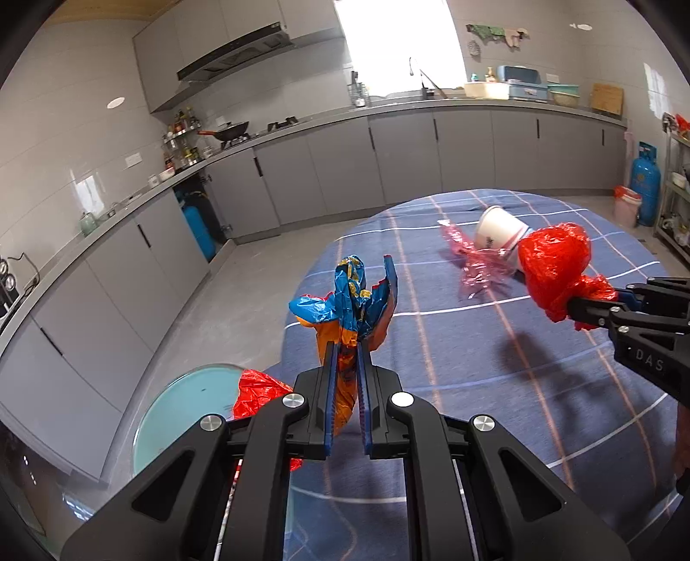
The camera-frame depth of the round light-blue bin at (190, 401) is 1.0 ft.
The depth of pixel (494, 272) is 0.9 ft.
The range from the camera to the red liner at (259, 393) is 0.5 ft.
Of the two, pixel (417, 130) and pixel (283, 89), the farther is pixel (283, 89).
